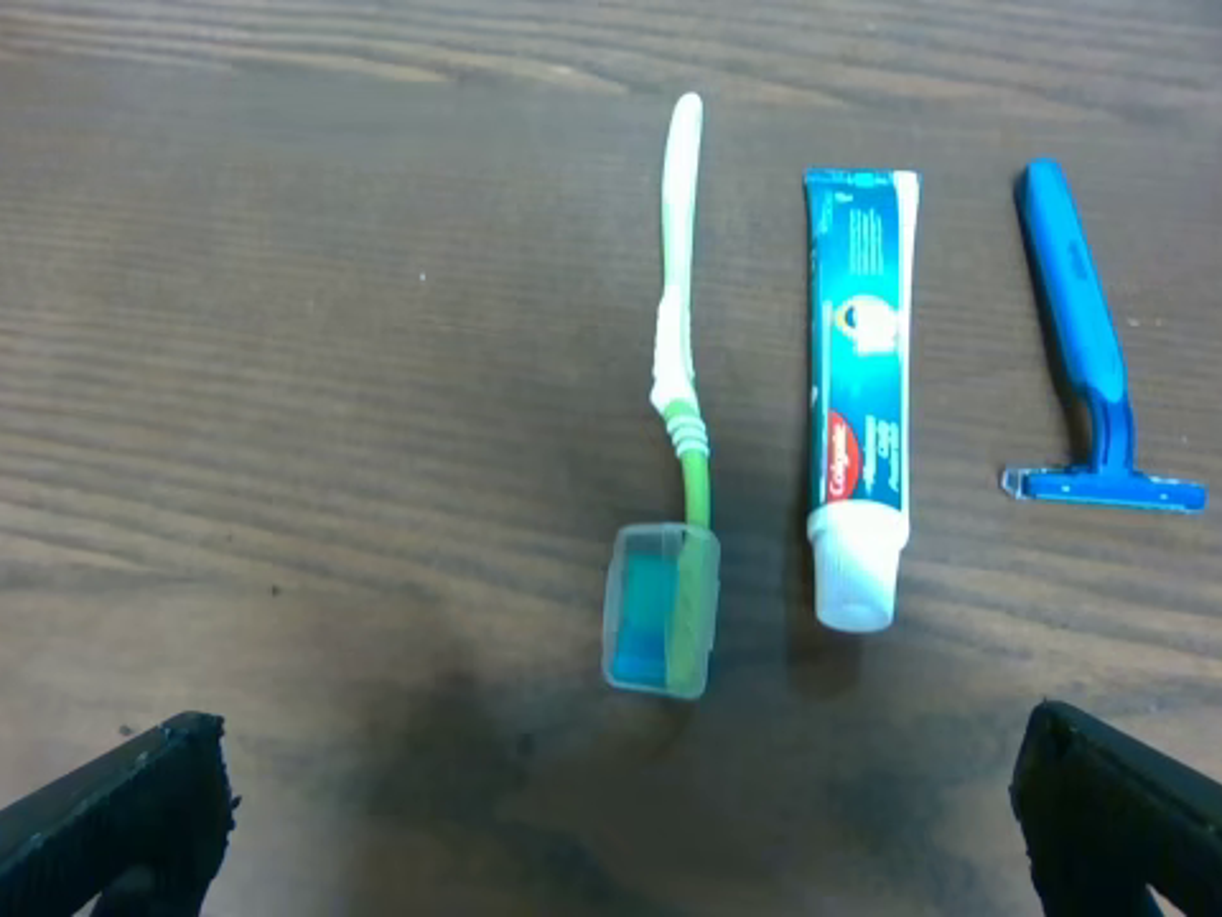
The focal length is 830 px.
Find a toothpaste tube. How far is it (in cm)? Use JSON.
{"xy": [861, 202], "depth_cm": 23.3}
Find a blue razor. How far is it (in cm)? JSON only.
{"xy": [1103, 482], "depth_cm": 19.3}
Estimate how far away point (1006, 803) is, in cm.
8.2
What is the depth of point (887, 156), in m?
0.26
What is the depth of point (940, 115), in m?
0.27
